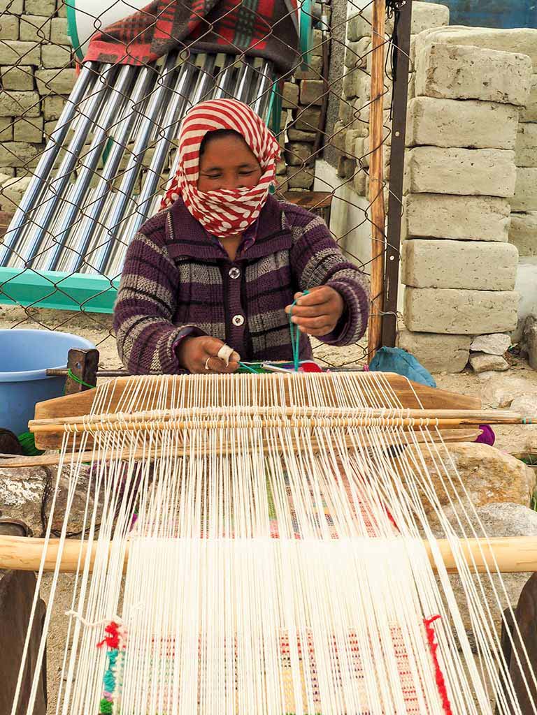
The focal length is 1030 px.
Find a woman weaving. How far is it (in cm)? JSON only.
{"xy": [232, 260], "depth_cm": 224.7}
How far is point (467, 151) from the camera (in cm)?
314.5
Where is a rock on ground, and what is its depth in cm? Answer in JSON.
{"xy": [491, 343], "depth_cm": 337.1}
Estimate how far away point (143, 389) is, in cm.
173.1
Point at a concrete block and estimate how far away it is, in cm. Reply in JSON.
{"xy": [459, 264], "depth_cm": 323.8}
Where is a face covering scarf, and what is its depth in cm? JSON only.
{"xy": [222, 201], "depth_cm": 211.7}
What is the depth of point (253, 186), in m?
2.139
